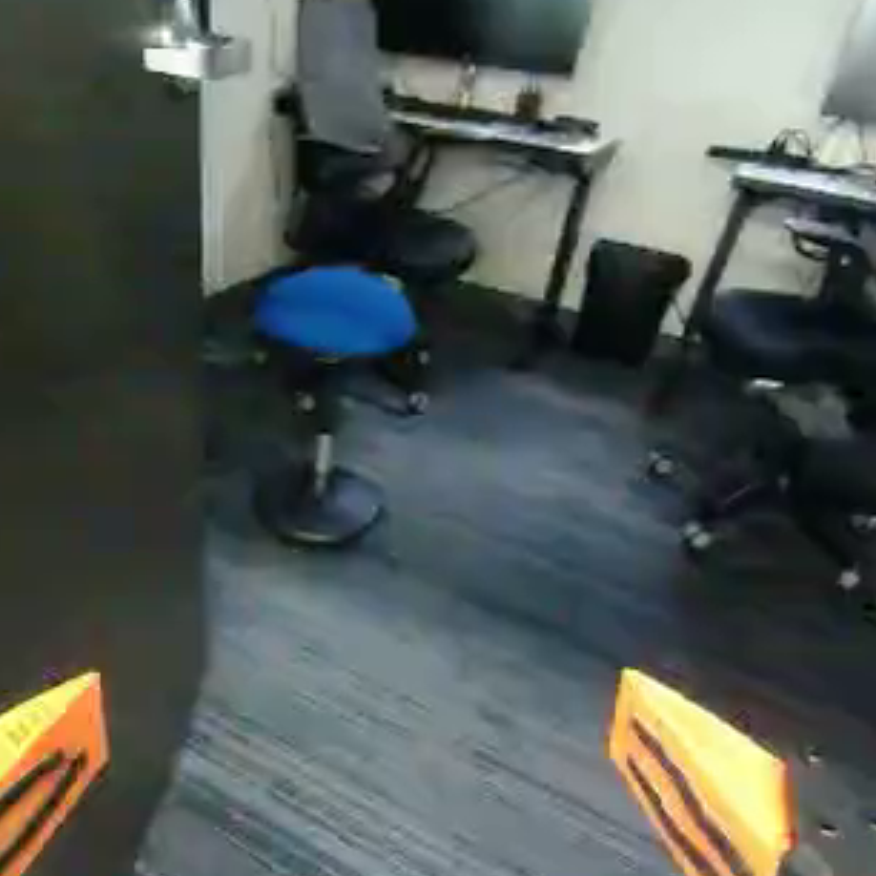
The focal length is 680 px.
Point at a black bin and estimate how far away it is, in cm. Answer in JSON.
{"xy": [634, 279], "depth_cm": 260.1}
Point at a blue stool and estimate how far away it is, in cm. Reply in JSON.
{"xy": [322, 319], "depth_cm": 132.4}
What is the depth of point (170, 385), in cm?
80.8
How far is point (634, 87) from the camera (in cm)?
247.8
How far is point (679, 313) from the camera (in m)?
2.782
